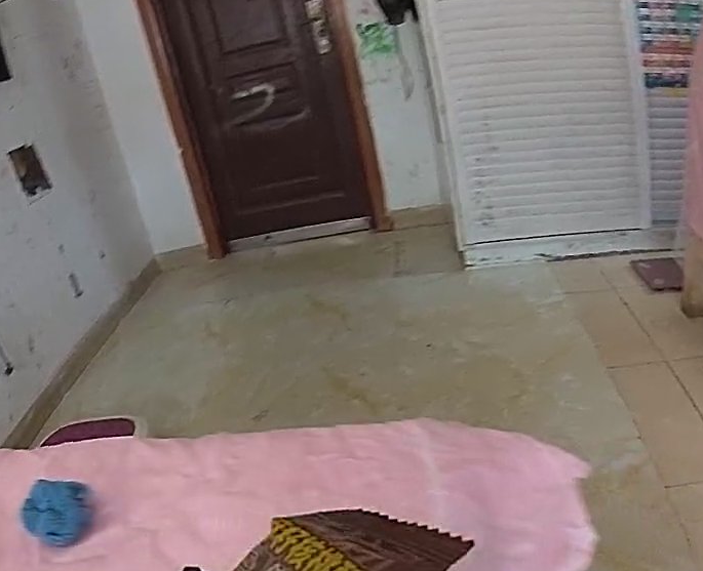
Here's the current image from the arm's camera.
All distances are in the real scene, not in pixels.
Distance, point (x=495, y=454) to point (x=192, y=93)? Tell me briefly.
Best guess: 9.4 feet.

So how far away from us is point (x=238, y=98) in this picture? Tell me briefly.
About 9.3 feet from the camera.

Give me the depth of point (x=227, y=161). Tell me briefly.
Roughly 9.7 feet.

